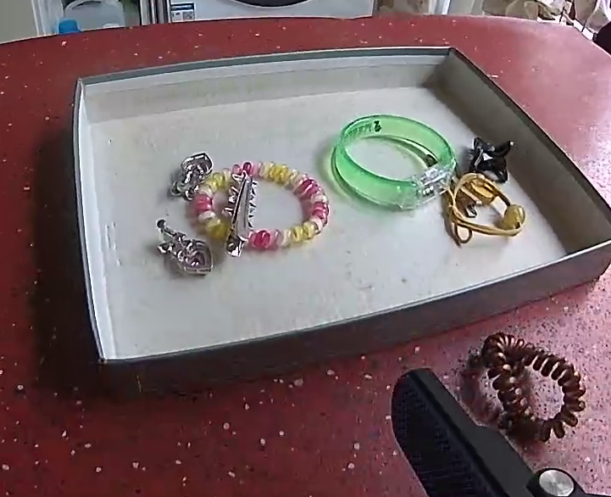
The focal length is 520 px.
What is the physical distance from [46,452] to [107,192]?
0.506 feet

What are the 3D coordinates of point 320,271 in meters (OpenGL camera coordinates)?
(0.008, -0.012, -0.262)

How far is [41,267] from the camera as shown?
243 mm

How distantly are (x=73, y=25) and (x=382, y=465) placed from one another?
1.16 metres

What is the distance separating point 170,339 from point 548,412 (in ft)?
0.61

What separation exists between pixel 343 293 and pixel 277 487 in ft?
0.33

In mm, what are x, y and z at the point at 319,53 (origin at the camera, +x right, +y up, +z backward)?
(14, 136, -354)

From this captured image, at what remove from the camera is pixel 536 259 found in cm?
28.9

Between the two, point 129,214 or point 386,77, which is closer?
point 129,214

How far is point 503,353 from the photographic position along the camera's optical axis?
0.24 m

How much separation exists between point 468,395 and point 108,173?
9.17 inches

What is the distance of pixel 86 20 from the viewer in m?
1.11

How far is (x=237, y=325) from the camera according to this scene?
0.23 meters

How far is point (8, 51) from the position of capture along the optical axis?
1.273 ft

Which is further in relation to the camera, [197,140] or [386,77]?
[386,77]

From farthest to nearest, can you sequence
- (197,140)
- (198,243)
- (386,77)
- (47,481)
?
(386,77) > (197,140) > (198,243) > (47,481)

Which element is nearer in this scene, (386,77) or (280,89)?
(280,89)

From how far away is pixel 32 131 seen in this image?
0.32 meters

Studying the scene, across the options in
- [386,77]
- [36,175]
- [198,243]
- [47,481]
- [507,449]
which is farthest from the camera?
[386,77]

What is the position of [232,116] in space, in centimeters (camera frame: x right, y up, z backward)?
(-4.7, 8.9, -34.3)

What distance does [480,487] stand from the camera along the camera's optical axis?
0.261 ft

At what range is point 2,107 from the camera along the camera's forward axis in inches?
13.11

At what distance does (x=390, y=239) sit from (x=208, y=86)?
16.1cm
